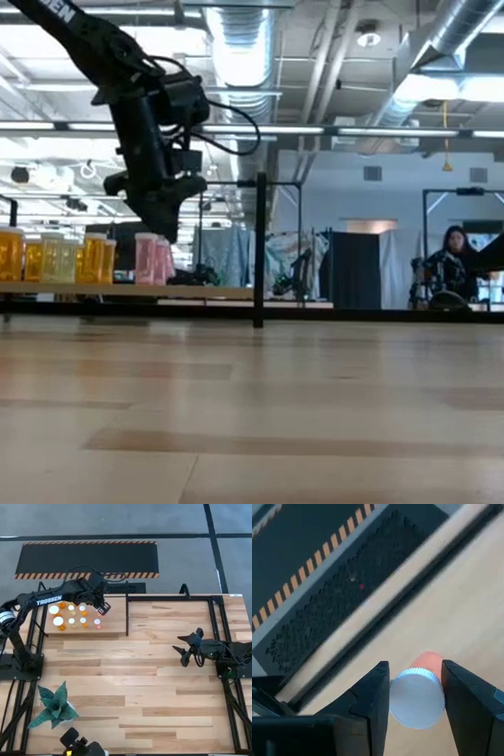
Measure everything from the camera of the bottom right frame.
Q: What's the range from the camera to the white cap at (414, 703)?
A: Roughly 4.0 in.
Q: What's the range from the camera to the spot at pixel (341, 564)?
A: Roughly 23.4 in.
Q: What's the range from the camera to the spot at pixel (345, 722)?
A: Roughly 1.7 in.
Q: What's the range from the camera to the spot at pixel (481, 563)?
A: Roughly 6.9 in.
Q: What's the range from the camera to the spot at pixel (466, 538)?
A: Roughly 7.8 in.
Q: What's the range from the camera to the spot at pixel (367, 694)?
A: Roughly 2.8 in.
